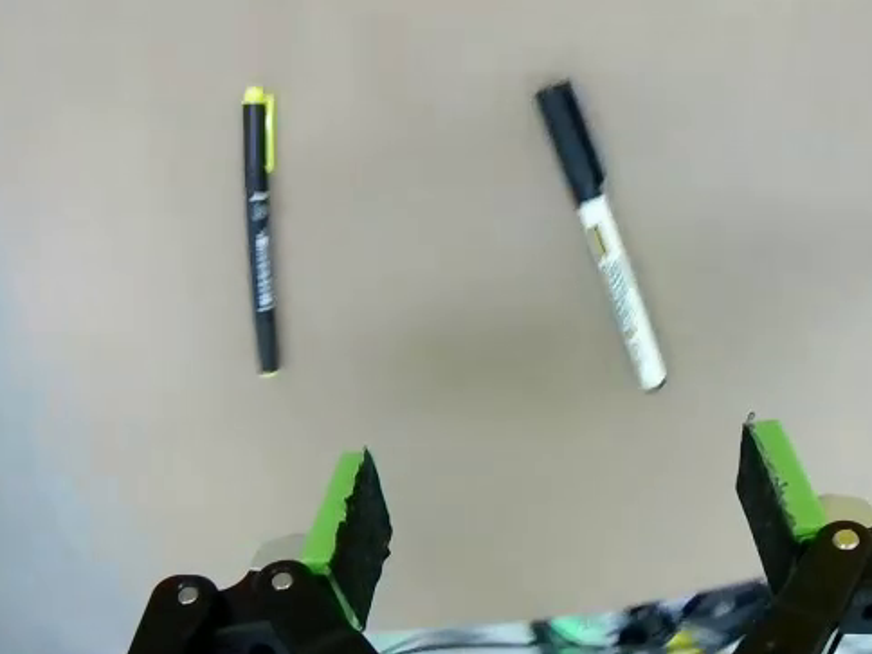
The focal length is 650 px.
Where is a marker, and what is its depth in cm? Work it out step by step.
Position in the image: (564, 119)
Opposite edges: (552, 85), (660, 385)
Apparent span = √((660 − 552)² + (385 − 85)²) = 319 px
Actual span ≈ 13.9 cm
Distance from the camera = focal length × actual span ÷ apparent span = 650 × 13.9 ÷ 319 = 28.3 cm
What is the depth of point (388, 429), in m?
0.301
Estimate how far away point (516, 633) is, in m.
0.462
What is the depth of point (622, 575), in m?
0.307
